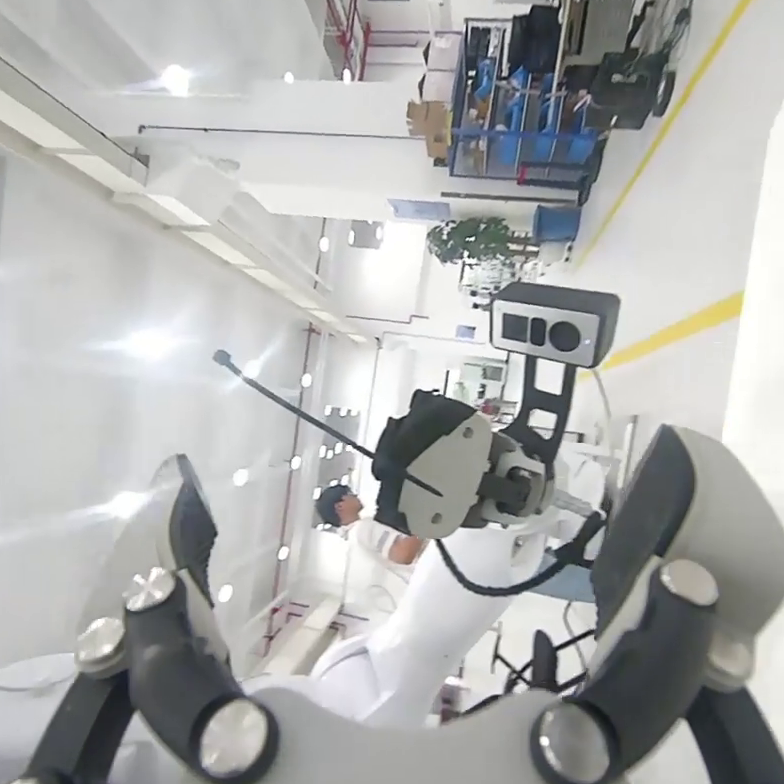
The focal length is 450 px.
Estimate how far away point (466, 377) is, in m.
7.117
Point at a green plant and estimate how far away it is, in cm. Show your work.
Position in the image: (474, 237)
Opposite edges: (427, 242), (514, 237)
Size in the image = √((514 - 427)² + (242 - 237)²) = 87 px
Real size ≈ 111.3 cm
Distance = focal length · real size / size in the image = 450 · 111.3 / 87 = 575.7 cm
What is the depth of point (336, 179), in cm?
506.1
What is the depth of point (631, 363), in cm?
282.8
